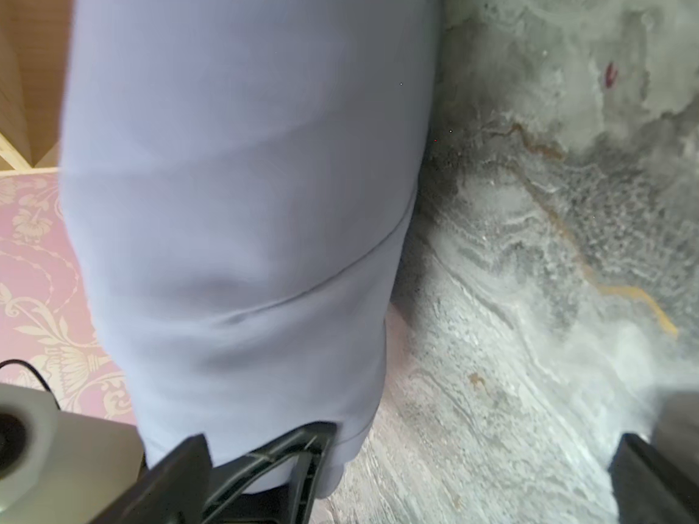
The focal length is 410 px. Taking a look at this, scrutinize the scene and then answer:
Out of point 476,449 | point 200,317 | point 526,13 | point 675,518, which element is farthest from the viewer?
point 476,449

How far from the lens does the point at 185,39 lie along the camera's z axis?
3.14 inches

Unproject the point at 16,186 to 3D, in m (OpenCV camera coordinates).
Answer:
(-0.511, -0.114, 0.708)

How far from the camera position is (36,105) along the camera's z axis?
0.468 m

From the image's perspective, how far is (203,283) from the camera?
11.7 cm

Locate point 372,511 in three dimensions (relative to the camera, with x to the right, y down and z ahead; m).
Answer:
(0.018, 0.156, 0.292)

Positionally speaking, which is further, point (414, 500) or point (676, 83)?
point (414, 500)

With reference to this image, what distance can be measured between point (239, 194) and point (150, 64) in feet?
0.098

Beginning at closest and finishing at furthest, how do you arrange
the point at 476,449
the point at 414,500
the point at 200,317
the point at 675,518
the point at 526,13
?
the point at 675,518, the point at 526,13, the point at 200,317, the point at 476,449, the point at 414,500

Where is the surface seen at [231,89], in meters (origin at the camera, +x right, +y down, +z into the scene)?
(-0.023, -0.033, 0.085)

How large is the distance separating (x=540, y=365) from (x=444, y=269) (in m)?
0.051

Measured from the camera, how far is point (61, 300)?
28.62 inches

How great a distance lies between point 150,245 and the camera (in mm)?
110

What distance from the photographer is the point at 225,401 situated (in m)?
0.153

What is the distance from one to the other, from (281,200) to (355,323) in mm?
61

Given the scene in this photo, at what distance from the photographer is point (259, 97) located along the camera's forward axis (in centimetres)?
8.7

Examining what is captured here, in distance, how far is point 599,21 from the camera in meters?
0.084

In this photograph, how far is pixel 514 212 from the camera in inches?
4.73

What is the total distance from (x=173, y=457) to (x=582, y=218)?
0.107 metres

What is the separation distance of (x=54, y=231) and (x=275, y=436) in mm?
711

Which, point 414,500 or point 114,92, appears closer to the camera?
point 114,92

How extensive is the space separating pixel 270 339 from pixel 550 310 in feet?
0.282

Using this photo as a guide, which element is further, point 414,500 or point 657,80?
point 414,500
